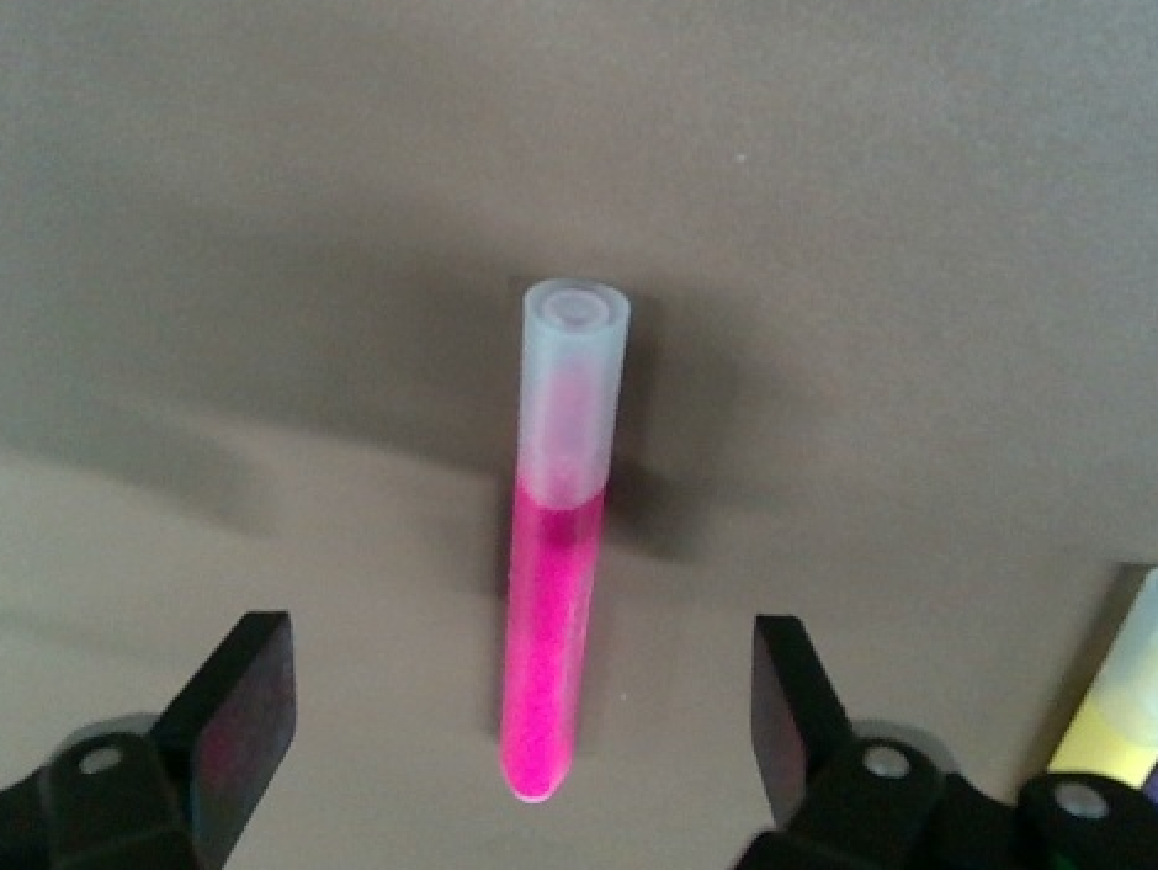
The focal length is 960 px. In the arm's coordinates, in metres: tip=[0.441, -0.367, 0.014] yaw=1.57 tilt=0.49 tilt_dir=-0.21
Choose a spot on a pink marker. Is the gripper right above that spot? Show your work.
Pink marker: pixel (555, 590)
Where the gripper would land: (533, 624)
Error right in the image ~ 0.004 m
Error up in the image ~ 0.010 m
Image right, in the arm's axes = (cos(yaw), sin(yaw)) = (cos(1.57), sin(1.57)) = (0.001, 1.000)
Image up, in the arm's axes = (-sin(yaw), cos(yaw)) = (-1.000, 0.001)
Move = error right * image right + error up * image up = 0.004 * (0.001, 1.000) + 0.010 * (-1.000, 0.001) = (-0.010, 0.004) m
Goal = tip + move = (0.441, -0.367) + (-0.010, 0.004) = (0.431, -0.363) m
Length of the move = sqrt((-0.010)**2 + 0.004**2) = 0.011 m
Lined up (within 0.02 m)? 0.011 < 0.02, so yes
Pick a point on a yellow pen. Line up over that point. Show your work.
Yellow pen: pixel (1149, 676)
Where the gripper would land: (533, 624)
Error right in the image ~ 0.110 m
Error up in the image ~ -0.004 m
Image right, in the arm's axes = (cos(yaw), sin(yaw)) = (cos(1.57), sin(1.57)) = (0.001, 1.000)
Image up, in the arm's axes = (-sin(yaw), cos(yaw)) = (-1.000, 0.001)
Move = error right * image right + error up * image up = 0.110 * (0.001, 1.000) + (-0.004) * (-1.000, 0.001) = (0.004, 0.110) m
Goal = tip + move = (0.441, -0.367) + (0.004, 0.110) = (0.445, -0.257) m
Length of the move = sqrt(0.004**2 + 0.110**2) = 0.110 m
Already lined up (within 0.02 m)? 0.110 >= 0.02, so no
